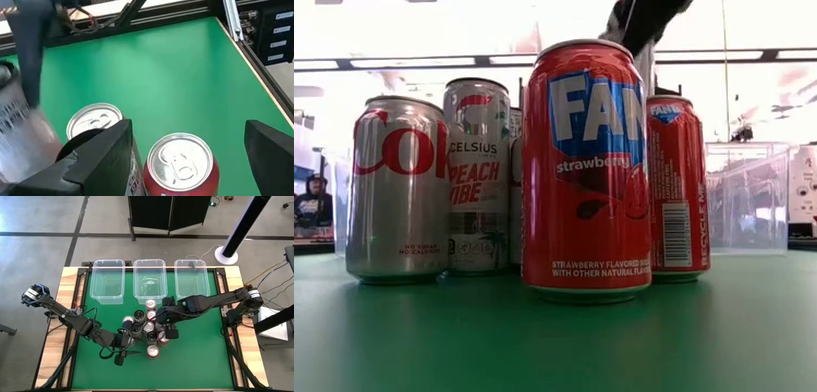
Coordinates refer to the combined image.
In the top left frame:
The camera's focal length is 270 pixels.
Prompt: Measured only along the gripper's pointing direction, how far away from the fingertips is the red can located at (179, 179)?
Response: approximately 2.8 inches

